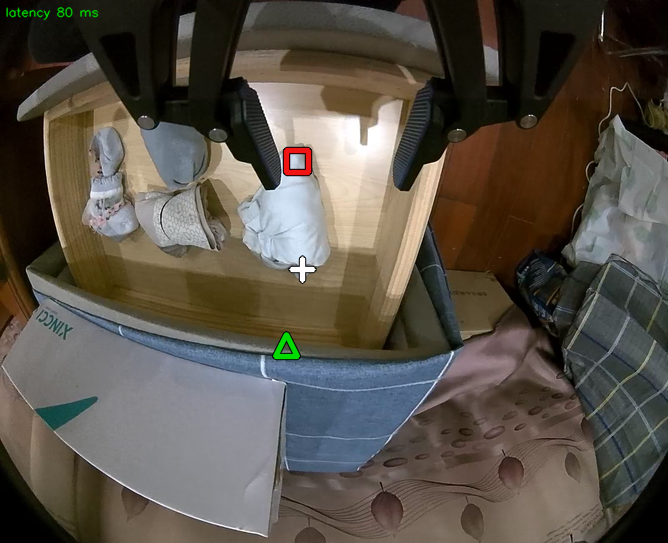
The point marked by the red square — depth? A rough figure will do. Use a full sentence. Judging by eye, the point marked by the red square is 0.20m from the camera.
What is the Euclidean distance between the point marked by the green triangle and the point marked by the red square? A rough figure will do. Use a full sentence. The distance separating the point marked by the green triangle and the point marked by the red square is roughly 0.14m.
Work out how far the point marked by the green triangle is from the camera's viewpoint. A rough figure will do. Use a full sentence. The distance from the camera to the point marked by the green triangle is 0.16m.
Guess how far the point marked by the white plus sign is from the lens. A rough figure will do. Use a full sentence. The range from the camera to the point marked by the white plus sign is 0.25m.
